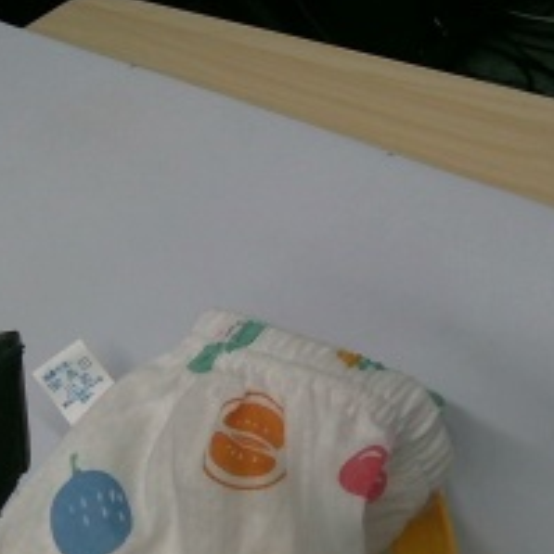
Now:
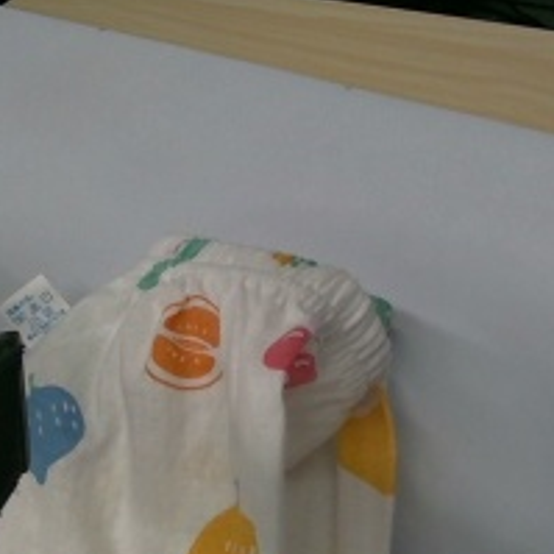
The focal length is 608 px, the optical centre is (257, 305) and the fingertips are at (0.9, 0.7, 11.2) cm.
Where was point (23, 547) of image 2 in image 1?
out of view
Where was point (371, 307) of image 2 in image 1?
[438, 417]
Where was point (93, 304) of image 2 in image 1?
[138, 381]
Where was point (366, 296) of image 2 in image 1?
[431, 404]
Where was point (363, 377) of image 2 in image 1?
[426, 487]
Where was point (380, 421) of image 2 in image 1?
[438, 530]
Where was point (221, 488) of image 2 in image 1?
out of view
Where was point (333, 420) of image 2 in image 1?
[395, 529]
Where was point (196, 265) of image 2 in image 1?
[254, 355]
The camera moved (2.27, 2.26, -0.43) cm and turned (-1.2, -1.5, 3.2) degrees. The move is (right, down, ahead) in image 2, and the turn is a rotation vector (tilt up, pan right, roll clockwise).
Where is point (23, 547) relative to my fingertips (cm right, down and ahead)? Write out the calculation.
In image 1: out of view, so can't triangulate
Depth ≈ 16.5 cm
Right of the camera = (x − centre x) × depth / focal length = (23 − 257) × 16.5 / 608 = -6.4 cm
Down from the camera = (y − centre y) × depth / focal length = (547 − 305) × 16.5 / 608 = 6.6 cm
From the fingertips = (right, down, depth) − fingertips = (-6.4, 6.6, 16.5) − (0.9, 0.7, 11.2) = (-7.3, 5.9, 5.3) cm
Between the fingers? no
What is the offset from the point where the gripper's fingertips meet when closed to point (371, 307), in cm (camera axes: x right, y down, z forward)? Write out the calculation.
In image 1: (438, 417)
Lens distortion: small
With the camera's turn undone = (438, 417) rotated by (1.2, 1.5, -3.2) degrees = (460, 394)
Parallax in x = 460 − 371 = 89 px
Pixels from centre = 460 − 257 = 203 px
Depth = (focal length × move right − pixels from centre × move ahead) / parallax = (608 × 2.27 − 203 × (-0.43)) / 89 = (1380.16 − (-87.29)) / 89 = 1467.45 / 89 = 16.5 cm
Right of the camera = (x − centre x) × depth / focal length = (371 − 257) × 16.5 / 608 = 3.1 cm
Down from the camera = (y − centre y) × depth / focal length = (307 − 305) × 16.5 / 608 = 0.1 cm
From the fingertips = (right, down, depth) − fingertips = (3.1, 0.1, 16.5) − (0.9, 0.7, 11.2) = (2.2, -0.6, 5.3) cm
Between the fingers? no
